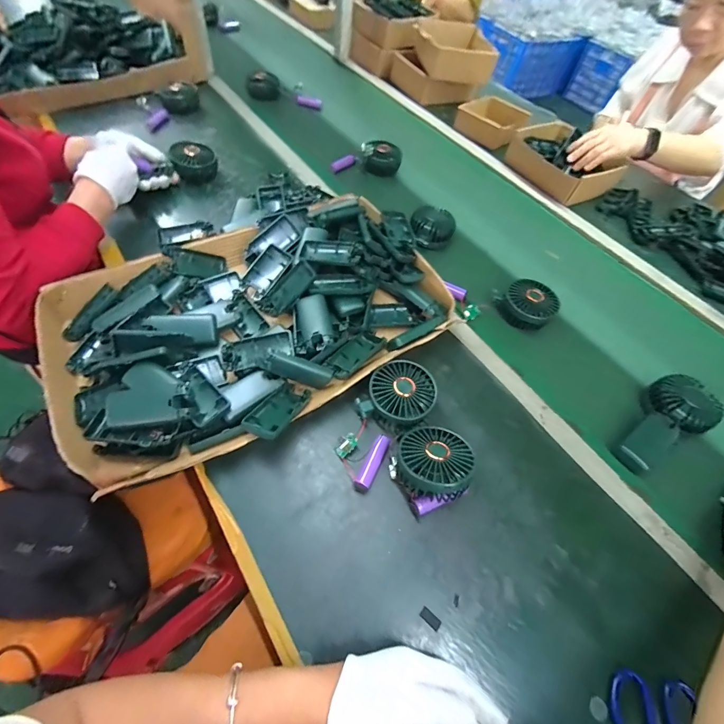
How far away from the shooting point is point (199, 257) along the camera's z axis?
568 mm

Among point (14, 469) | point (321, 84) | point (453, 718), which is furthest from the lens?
point (321, 84)

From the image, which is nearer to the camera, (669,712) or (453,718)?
(453,718)

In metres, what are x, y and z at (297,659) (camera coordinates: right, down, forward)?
(-0.062, 0.284, 0.345)

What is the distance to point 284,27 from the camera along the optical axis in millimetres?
1256

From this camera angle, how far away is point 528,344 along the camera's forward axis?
0.585 metres

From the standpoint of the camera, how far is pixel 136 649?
66.9 centimetres

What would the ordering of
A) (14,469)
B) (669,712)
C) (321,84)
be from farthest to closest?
(321,84) → (14,469) → (669,712)

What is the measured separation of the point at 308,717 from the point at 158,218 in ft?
2.503

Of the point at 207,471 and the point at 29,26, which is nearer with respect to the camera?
the point at 207,471

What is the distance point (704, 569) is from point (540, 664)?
224 mm

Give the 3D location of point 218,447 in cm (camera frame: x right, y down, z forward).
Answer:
(-16.7, 9.9, 41.9)

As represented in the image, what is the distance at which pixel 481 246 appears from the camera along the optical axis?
0.917m

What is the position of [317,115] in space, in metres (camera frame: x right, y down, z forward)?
(-0.120, -0.670, 0.984)

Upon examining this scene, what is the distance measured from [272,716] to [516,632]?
0.240 m

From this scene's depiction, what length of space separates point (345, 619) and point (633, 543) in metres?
0.339

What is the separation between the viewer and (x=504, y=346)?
23.57 inches

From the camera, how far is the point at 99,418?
1.344 ft

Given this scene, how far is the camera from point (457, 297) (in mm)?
600

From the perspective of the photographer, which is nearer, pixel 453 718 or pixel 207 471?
pixel 453 718

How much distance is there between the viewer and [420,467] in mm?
396

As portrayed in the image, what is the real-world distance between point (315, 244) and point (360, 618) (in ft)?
1.605

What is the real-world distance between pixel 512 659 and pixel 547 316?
17.45 inches
